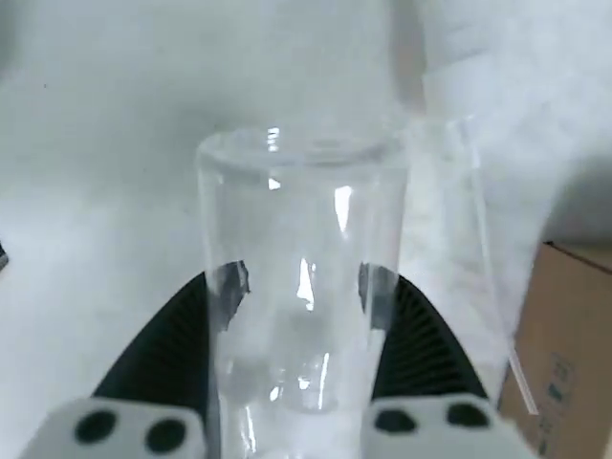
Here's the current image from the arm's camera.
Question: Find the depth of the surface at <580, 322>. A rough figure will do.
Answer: 15cm

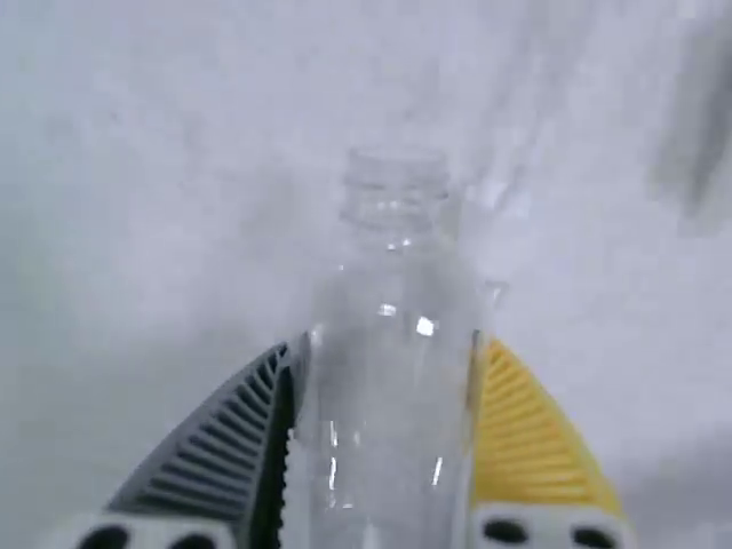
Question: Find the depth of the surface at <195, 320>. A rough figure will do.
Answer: 16cm

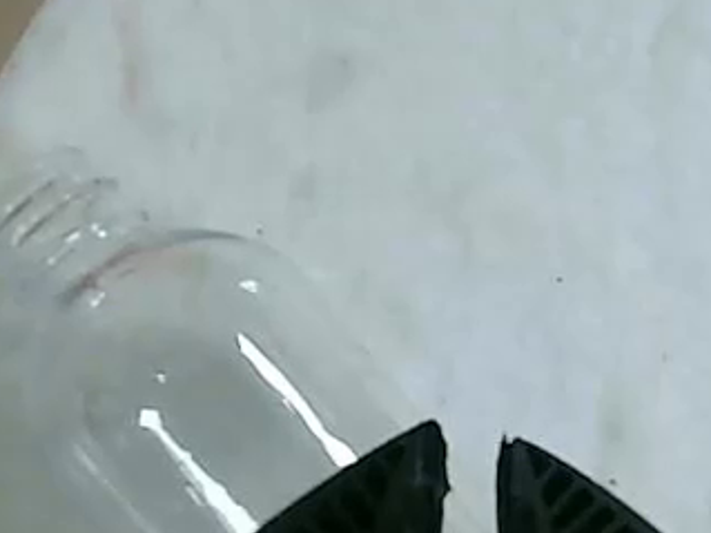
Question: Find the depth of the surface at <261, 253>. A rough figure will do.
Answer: 17cm

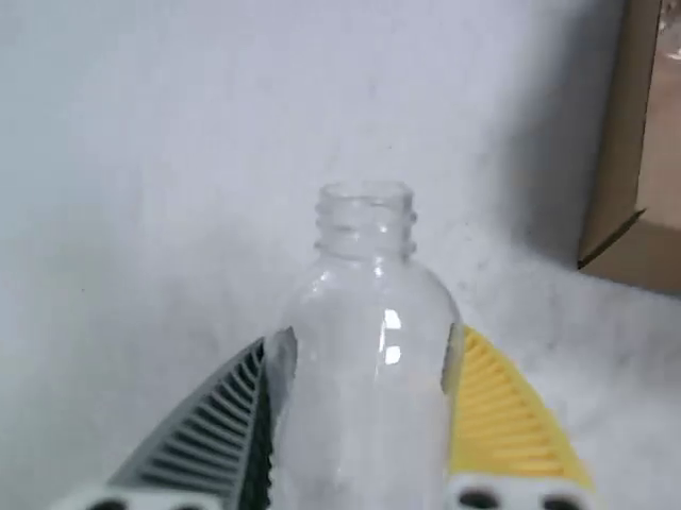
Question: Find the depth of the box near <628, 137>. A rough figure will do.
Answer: 18cm

